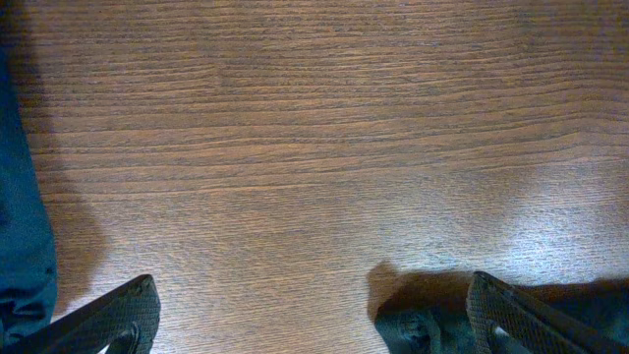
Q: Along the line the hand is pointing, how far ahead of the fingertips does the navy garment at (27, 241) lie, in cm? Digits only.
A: 4.7
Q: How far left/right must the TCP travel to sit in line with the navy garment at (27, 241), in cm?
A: left: 13.3
